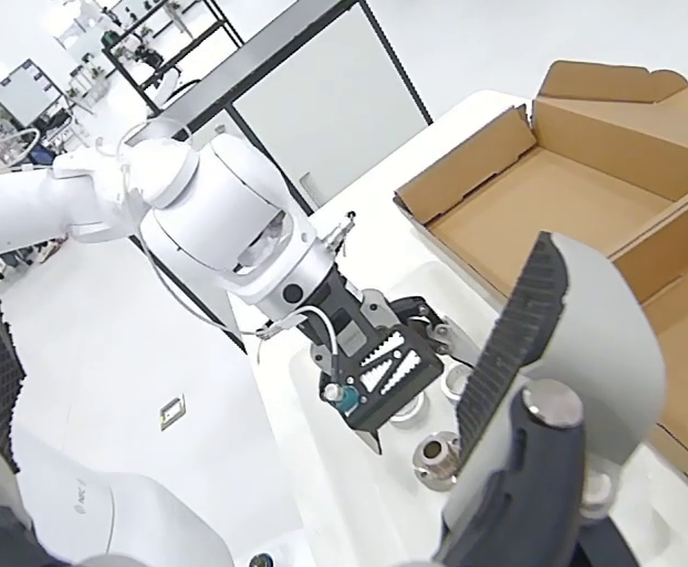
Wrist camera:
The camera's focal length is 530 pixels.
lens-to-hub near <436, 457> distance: 0.518 m
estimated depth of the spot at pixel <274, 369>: 0.743 m
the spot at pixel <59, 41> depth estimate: 5.200 m
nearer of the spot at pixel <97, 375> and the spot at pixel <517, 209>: the spot at pixel <517, 209>
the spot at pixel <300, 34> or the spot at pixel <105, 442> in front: the spot at pixel <300, 34>
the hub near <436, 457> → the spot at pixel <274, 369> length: 0.294 m
